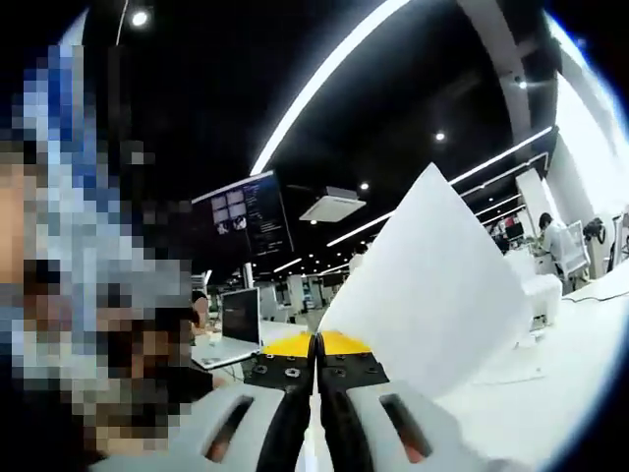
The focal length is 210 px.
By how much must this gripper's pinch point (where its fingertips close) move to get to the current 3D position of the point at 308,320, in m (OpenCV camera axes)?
(-0.202, 2.038, 4.930)

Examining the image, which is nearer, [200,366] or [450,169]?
[200,366]

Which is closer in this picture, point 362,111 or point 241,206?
point 241,206

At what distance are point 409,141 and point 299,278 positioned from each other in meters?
4.25

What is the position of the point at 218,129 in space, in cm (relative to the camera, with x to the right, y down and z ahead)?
(-112.4, -127.5, 196.6)

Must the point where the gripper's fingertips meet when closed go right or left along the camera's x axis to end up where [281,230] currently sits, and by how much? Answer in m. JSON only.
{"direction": "left", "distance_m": 0.146}

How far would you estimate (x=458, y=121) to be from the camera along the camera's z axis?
2.08 m

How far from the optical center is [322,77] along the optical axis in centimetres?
121.5

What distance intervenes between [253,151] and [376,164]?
6.217 feet

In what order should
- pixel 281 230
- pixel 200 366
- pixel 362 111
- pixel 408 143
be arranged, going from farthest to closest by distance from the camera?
1. pixel 408 143
2. pixel 362 111
3. pixel 281 230
4. pixel 200 366

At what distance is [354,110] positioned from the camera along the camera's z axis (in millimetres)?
2046

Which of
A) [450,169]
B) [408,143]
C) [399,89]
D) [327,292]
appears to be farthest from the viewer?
[327,292]

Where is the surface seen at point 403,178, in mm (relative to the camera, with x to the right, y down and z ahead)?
(1625, -1120, 3465)

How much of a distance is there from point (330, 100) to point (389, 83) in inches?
27.47

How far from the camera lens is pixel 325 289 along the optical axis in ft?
16.68

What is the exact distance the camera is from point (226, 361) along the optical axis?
0.56 m

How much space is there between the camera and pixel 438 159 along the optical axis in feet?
9.63

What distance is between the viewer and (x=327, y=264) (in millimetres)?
5455

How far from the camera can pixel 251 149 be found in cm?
239.6

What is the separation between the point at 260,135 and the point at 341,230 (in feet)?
11.17

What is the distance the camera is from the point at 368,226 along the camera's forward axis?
4.97 metres

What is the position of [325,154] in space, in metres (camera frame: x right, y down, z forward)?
(0.144, -1.182, 2.734)

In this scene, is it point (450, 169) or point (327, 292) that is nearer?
point (450, 169)

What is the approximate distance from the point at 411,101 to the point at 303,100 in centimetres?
143.0

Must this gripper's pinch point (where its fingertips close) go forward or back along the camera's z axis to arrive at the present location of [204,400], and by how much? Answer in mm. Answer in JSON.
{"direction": "back", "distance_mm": 83}

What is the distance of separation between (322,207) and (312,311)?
2915 mm

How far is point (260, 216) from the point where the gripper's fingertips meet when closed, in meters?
0.75
